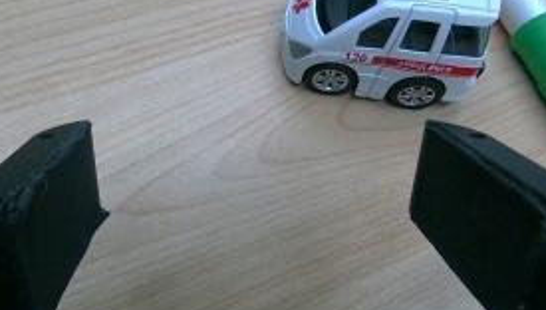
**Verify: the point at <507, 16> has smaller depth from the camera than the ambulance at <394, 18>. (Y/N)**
N

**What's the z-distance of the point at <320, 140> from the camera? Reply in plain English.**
145 mm, roughly.

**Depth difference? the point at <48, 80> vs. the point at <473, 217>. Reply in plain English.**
Around 56 mm deeper.

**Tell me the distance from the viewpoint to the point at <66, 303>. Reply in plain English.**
Roughly 114 mm.

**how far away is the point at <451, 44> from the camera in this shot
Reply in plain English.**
It's about 132 mm away.

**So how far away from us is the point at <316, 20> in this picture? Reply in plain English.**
The point at <316, 20> sits about 136 mm away.

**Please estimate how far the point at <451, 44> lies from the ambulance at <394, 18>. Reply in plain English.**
That's roughly 20 mm.

